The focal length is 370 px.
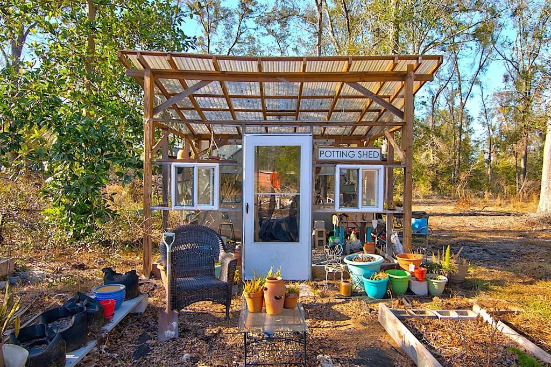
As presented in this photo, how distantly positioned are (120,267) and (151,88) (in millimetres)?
2929

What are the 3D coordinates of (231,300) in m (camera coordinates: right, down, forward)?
(-0.56, 1.50, 4.71)

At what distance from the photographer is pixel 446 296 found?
190 inches

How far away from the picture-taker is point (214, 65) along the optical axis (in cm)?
511

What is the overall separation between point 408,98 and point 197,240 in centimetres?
362

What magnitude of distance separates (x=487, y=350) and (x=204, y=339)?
249 centimetres

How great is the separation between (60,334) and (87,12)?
697 cm

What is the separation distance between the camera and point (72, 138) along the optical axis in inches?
227

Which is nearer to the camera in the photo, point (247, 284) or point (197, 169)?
point (247, 284)

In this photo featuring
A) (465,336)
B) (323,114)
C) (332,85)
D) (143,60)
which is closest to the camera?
(465,336)

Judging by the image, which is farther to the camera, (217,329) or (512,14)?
(512,14)

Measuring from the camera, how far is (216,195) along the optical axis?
5.37m

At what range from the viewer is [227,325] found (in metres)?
3.92

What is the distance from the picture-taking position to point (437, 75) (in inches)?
936

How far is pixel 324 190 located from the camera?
25.7 feet

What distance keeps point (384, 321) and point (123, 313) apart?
2716 millimetres

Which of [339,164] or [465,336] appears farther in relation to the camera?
[339,164]

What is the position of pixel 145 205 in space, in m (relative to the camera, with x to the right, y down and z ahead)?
(-1.89, 0.32, 5.30)

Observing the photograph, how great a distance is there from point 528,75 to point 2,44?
13.9m

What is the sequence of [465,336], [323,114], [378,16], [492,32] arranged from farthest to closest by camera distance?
[492,32]
[378,16]
[323,114]
[465,336]

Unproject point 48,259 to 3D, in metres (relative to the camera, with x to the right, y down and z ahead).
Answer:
(-3.60, 1.20, 5.80)

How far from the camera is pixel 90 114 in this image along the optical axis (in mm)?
6914

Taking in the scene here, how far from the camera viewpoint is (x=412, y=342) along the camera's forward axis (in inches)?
124
